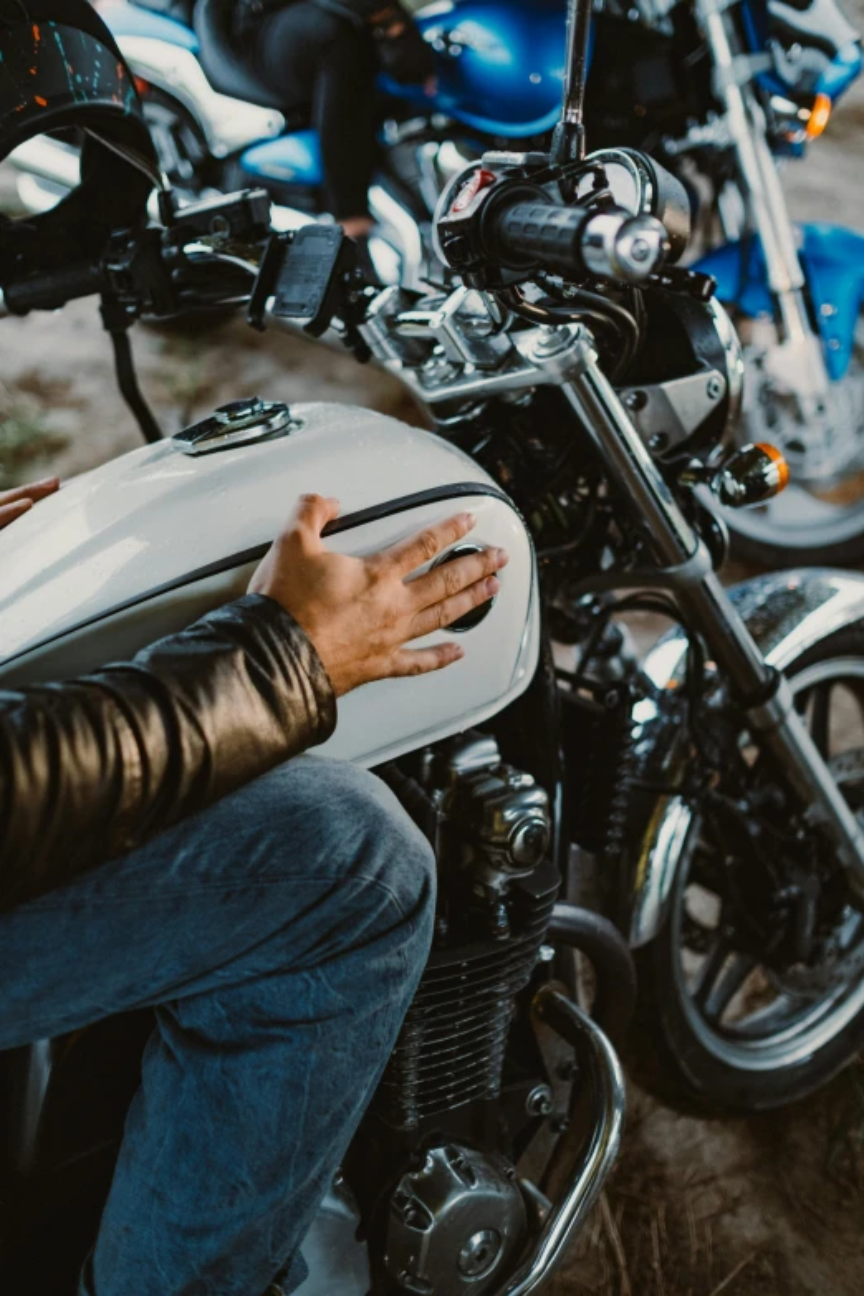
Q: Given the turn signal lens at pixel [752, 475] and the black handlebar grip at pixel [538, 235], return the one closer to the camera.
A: black handlebar grip
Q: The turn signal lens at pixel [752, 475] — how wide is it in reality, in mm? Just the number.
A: 67
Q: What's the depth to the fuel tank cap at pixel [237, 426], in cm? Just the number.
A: 135.2
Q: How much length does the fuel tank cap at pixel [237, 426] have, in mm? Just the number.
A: 102
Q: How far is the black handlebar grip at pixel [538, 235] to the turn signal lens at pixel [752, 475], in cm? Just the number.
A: 43.7
